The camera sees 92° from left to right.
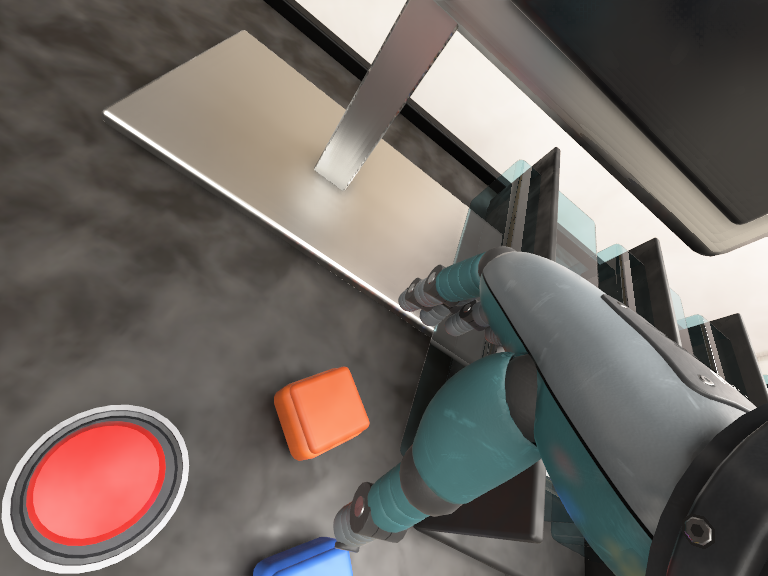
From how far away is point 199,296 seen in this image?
0.978 feet

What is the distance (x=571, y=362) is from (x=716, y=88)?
26.0cm

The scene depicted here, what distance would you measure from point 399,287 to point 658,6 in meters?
0.277

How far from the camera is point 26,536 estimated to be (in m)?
0.167

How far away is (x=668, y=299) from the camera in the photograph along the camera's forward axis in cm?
45.2

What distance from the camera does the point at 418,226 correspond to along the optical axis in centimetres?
44.9

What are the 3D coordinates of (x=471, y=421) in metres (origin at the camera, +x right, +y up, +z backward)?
(0.022, -0.034, -0.095)

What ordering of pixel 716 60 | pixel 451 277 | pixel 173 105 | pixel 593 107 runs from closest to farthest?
1. pixel 451 277
2. pixel 716 60
3. pixel 593 107
4. pixel 173 105

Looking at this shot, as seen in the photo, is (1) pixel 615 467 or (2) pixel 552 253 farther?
(2) pixel 552 253

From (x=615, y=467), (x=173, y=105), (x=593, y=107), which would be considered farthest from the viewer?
(x=173, y=105)

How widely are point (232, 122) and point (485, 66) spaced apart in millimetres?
1517

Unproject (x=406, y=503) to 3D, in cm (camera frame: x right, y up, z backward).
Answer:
(0.7, -6.8, -11.8)

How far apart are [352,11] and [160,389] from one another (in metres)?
1.786

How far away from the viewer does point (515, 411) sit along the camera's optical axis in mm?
91

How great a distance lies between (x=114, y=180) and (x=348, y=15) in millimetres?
1658

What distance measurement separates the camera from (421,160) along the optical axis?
0.538m

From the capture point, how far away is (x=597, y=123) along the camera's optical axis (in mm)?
276

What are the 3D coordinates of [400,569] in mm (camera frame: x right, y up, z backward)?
(13, -217, -289)

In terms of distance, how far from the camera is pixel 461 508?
0.262 m

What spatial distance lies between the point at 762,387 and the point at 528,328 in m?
0.620

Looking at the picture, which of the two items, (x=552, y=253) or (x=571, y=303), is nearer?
(x=571, y=303)

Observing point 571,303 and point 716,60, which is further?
point 716,60

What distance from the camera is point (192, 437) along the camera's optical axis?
0.256m
